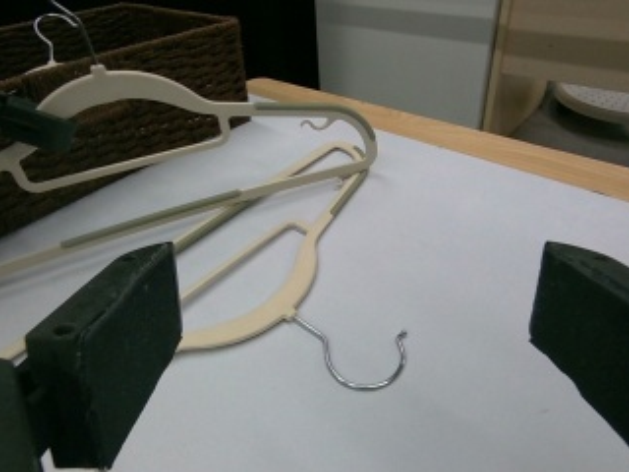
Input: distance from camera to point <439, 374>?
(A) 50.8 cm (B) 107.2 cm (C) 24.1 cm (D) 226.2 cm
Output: C
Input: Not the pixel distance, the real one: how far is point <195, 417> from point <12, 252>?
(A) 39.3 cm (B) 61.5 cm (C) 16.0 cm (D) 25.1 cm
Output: D
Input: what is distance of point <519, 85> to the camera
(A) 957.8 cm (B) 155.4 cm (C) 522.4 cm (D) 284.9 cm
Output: B
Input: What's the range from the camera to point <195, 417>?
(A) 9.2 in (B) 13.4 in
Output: A
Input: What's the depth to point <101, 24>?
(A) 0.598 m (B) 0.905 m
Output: A
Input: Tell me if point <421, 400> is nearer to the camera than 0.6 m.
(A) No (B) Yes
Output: B
